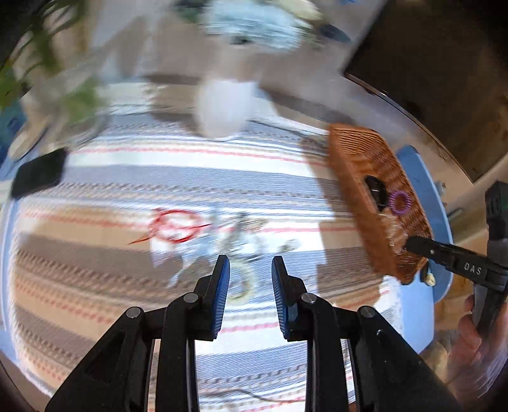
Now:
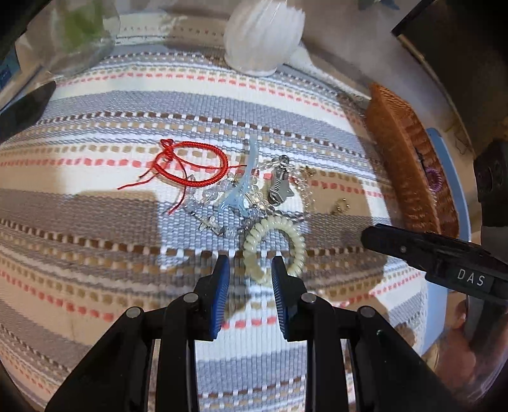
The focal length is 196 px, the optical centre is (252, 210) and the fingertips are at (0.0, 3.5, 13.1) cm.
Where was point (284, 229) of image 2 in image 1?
[242, 268]
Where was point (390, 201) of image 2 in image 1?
[347, 232]
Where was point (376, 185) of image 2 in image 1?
[332, 221]
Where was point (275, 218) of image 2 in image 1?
[235, 260]
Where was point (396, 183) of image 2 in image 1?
[355, 215]
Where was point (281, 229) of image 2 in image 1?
[240, 267]
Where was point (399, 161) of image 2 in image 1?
[354, 196]
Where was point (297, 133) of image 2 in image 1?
[257, 189]
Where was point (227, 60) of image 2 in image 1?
[199, 130]
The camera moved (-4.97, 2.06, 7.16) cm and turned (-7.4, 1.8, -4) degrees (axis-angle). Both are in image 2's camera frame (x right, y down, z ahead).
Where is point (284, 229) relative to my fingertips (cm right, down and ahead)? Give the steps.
In image 1: (242, 268)
Lens distortion: small
Without the rotation = (242, 268) rotated by (7.4, -1.8, 4) degrees = (233, 240)
Disparity in x = 233 - 284 = -51 px
Pixels from centre = 233 - 252 = -19 px
Depth = (focal length * move right - pixels from centre * move ahead) / disparity = (196 * (-4.97) - (-19) * 7.16) / (-51) = (-974.12 - (-136.04)) / (-51) = -838.08 / (-51) = 16.4 cm
Right of the camera = (x - centre x) * depth / focal length = (284 - 252) * 16.4 / 196 = 2.7 cm
Down from the camera = (y - centre y) * depth / focal length = (229 - 210) * 16.4 / 196 = 1.6 cm
From the fingertips = (right, down, depth) - fingertips = (2.7, 1.6, 16.4) - (0.0, 3.5, 13.1) = (2.7, -1.9, 3.3) cm
Would closing now pinch that exact spot? no
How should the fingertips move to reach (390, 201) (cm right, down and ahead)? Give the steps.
In image 1: (347, 232)
Lens distortion: too large to triangulate
Estimated depth ~ 22.9 cm
Right of the camera ~ 19.7 cm
Down from the camera ~ -1.4 cm
From the fingertips = (right, down, depth) - fingertips = (19.7, -1.4, 22.9) - (0.0, 3.5, 13.1) = (19.7, -4.9, 9.8) cm
Would closing now pinch that exact spot? no
